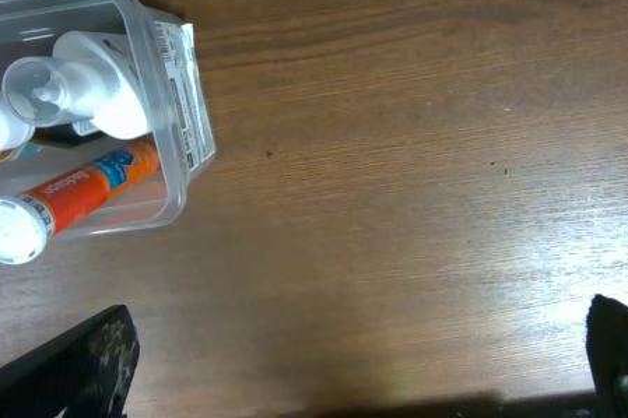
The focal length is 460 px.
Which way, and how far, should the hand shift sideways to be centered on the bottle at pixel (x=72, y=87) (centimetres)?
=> Left: 12.4 centimeters
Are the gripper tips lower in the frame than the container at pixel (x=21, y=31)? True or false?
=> True
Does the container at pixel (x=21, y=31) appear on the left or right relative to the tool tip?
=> Left
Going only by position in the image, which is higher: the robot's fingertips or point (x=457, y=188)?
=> Point (x=457, y=188)
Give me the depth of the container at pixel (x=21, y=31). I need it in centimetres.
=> 32.7 centimeters
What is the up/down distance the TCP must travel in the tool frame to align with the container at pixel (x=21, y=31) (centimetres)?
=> Up: 2.4 centimeters
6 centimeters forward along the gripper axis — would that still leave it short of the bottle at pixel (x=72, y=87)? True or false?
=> True
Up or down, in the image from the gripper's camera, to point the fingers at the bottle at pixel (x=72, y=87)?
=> Up
